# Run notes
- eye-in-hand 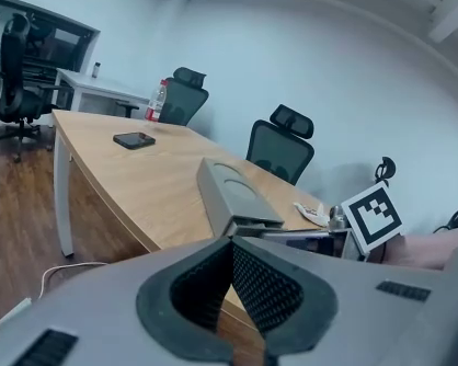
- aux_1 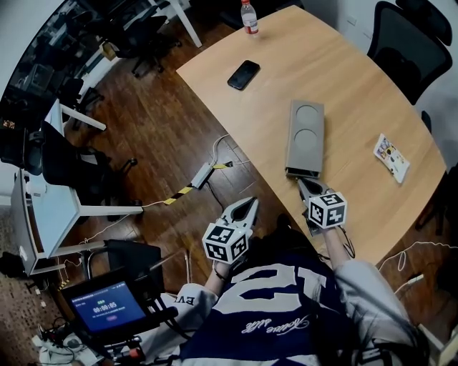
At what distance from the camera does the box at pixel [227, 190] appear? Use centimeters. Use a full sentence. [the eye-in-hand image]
The photo places the box at pixel [227, 190] at a depth of 32.5 cm.
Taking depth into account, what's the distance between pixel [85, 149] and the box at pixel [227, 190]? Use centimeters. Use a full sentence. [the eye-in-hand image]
The 3D distance between pixel [85, 149] and the box at pixel [227, 190] comes to 35.4 cm.
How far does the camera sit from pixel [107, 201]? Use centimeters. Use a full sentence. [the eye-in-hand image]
The camera is separated from pixel [107, 201] by 26.8 cm.
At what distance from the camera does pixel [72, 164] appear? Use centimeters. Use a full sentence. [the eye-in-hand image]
From the look of it, pixel [72, 164] is 126.4 cm from the camera.
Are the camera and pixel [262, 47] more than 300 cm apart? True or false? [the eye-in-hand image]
False.
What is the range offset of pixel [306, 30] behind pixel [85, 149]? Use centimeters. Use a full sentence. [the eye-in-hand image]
From the viewpoint, pixel [306, 30] is farther than pixel [85, 149] by approximately 91.7 cm.
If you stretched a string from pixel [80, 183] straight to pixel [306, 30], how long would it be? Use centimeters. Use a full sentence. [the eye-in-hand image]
The actual distance between pixel [80, 183] and pixel [306, 30] is close to 271.3 cm.
